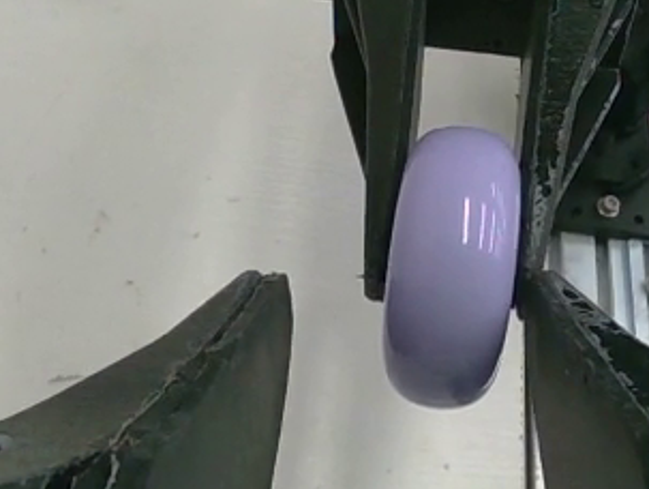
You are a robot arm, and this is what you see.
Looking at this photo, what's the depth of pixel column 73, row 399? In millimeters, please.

The depth is 93mm.

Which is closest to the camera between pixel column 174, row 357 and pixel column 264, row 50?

Pixel column 174, row 357 is in front.

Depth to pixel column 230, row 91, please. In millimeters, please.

About 508mm from the camera.

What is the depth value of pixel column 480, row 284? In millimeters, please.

I'd estimate 129mm.

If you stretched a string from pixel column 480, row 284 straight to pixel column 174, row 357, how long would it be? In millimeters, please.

My estimate is 49mm.

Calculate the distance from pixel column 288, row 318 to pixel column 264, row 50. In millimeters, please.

That's roughly 399mm.

